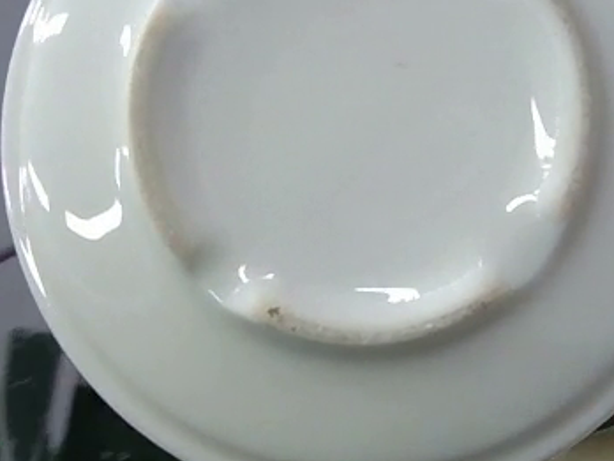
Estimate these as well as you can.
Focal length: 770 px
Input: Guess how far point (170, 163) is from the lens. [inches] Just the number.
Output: 4.0
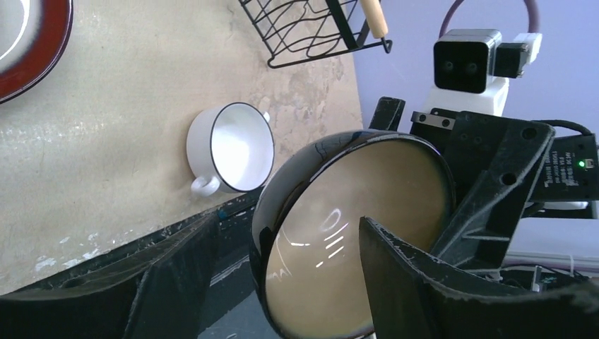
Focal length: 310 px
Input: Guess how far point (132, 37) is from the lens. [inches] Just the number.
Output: 12.1
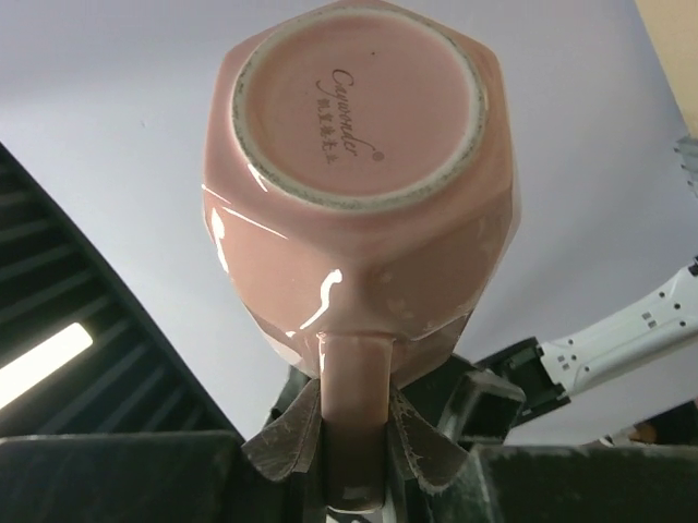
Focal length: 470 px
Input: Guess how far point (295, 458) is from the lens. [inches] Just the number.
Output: 3.1
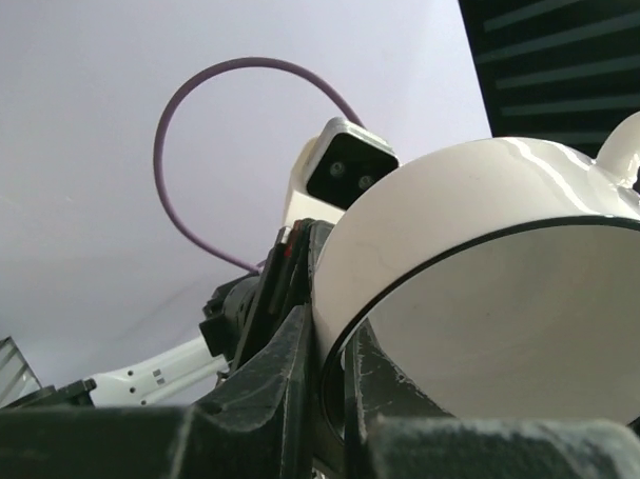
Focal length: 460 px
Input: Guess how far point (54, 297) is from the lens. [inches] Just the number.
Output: 28.5
